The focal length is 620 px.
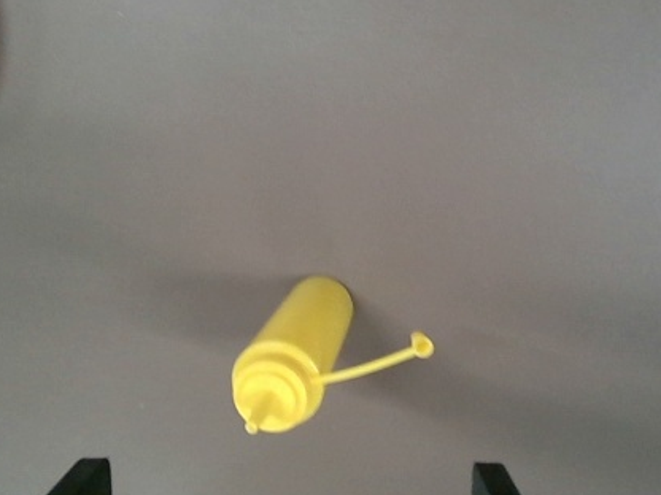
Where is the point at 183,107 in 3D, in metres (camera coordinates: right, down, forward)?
(-0.102, -0.097, 0.427)

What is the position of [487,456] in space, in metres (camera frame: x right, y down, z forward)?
(0.116, 0.154, 0.450)

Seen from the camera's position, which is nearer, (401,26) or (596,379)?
(401,26)

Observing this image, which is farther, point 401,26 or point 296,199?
point 296,199

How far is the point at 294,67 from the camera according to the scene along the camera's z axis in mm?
410

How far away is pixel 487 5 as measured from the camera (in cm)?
38.4

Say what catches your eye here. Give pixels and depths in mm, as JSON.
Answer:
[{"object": "mustard bottle", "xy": [288, 368], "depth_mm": 300}]

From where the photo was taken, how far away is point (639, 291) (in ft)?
1.339

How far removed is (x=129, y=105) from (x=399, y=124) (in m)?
0.189

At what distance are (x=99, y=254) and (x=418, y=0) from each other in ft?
0.951

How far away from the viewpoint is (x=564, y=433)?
0.437 m

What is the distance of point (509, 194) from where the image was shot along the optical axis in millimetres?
407

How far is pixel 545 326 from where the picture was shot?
1.385 feet

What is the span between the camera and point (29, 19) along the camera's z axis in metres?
0.429

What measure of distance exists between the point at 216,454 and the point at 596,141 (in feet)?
1.188

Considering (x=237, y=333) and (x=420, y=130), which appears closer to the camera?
(x=420, y=130)

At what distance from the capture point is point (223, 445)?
48.4cm

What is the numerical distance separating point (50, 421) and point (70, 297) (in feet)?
0.367
